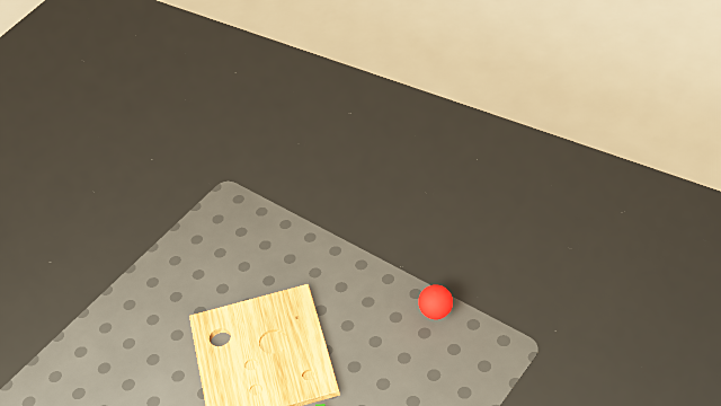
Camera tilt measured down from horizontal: 48 degrees
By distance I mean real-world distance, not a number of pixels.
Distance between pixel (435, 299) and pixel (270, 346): 8 inches
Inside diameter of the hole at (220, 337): 1 inch
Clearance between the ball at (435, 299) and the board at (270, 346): 5 inches
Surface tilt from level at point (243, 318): 0 degrees
